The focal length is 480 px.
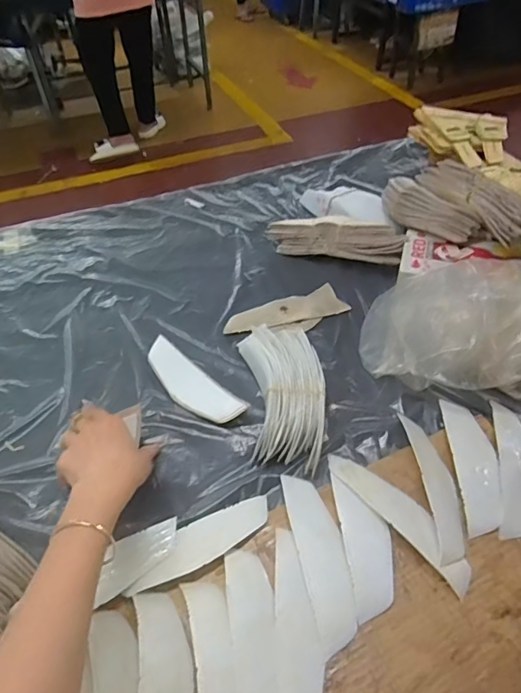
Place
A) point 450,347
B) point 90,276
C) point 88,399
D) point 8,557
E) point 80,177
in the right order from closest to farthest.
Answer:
point 8,557
point 450,347
point 88,399
point 90,276
point 80,177

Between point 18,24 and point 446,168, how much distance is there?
2479mm

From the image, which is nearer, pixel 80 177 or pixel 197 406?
pixel 197 406

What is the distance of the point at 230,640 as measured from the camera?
39.1 centimetres

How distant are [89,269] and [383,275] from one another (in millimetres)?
458

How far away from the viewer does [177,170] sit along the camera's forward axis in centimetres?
259.1

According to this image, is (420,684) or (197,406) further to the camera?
(197,406)

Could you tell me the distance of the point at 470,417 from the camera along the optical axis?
0.549 meters

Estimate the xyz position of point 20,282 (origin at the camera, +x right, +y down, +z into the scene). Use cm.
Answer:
(-37.0, -9.9, 74.4)

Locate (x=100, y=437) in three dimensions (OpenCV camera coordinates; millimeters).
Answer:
(-151, 86, 455)

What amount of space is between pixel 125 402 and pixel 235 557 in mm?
229

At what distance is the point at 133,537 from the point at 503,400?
43.3cm

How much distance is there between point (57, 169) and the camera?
2428 millimetres

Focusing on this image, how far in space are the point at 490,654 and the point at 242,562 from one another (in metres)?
0.217

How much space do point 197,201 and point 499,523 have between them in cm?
70.7

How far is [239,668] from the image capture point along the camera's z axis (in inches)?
14.84

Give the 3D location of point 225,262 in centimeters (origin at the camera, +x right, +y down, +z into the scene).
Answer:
(-5.5, -13.3, 76.0)

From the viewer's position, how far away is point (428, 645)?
40.0 cm

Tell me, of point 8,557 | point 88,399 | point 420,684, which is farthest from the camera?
point 88,399

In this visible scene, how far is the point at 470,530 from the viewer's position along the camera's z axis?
461 mm

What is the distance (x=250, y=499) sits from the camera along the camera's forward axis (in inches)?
19.37

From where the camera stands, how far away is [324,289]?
2.331 feet
